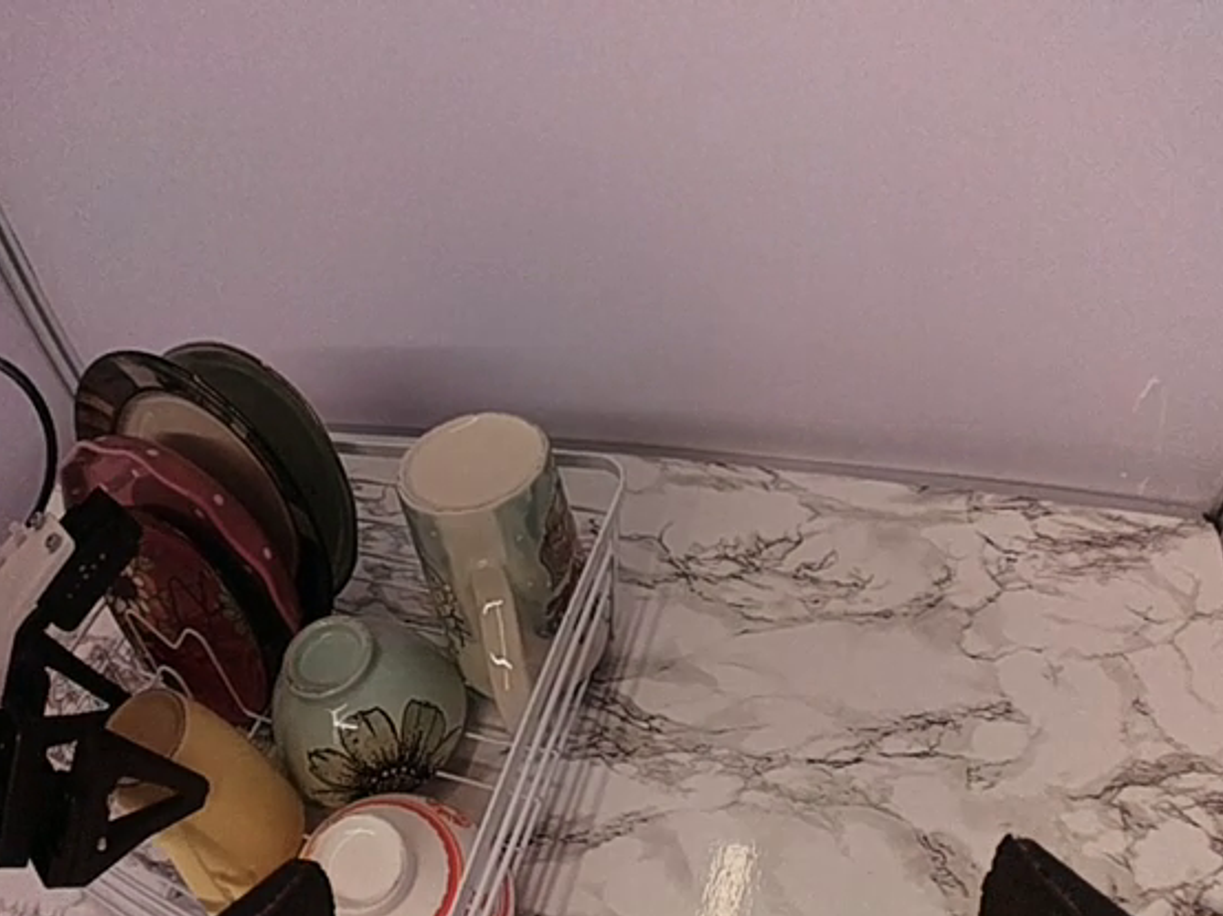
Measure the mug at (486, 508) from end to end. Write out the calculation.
Physical size ≈ 13.0 cm
Edge pixels: (458, 421), (538, 671)
Apparent size = √((538 - 458)² + (671 - 421)²) = 262 px
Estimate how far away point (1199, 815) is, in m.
0.325
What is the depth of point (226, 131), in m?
0.474
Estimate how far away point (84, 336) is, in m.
0.696
